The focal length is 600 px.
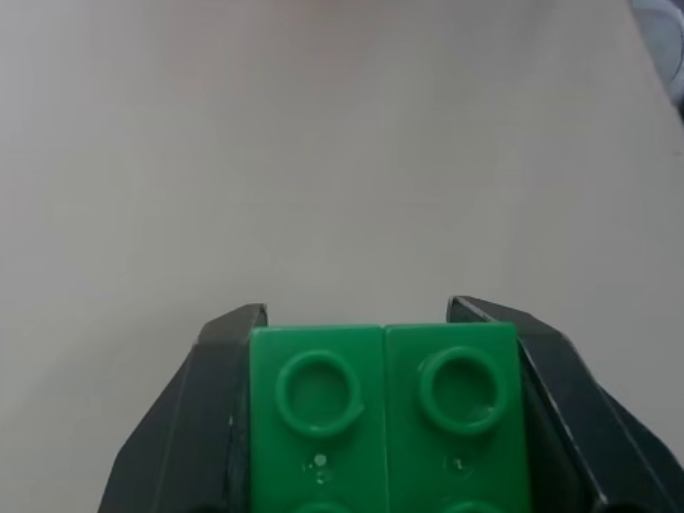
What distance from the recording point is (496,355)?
0.235 feet

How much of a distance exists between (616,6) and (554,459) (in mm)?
148

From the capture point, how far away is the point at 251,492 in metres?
0.066

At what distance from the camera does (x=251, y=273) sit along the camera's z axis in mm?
121

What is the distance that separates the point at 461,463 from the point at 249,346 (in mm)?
28

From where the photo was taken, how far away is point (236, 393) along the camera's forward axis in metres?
0.065

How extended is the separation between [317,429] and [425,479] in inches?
0.53

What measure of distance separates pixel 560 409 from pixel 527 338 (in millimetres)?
12

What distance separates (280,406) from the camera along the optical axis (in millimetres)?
67

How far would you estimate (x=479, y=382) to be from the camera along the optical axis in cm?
7.0

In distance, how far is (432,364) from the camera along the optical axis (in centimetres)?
6.9

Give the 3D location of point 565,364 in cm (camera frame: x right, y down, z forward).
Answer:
(2.7, 1.3, 7.3)

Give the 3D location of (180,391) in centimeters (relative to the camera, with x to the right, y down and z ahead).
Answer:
(-1.9, 1.6, 6.7)

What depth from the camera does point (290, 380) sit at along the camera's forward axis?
0.225ft

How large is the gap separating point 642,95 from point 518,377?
116 mm

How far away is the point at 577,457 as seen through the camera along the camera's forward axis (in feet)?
0.200

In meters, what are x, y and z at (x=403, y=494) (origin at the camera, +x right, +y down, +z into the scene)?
(0.007, 0.027, 0.067)
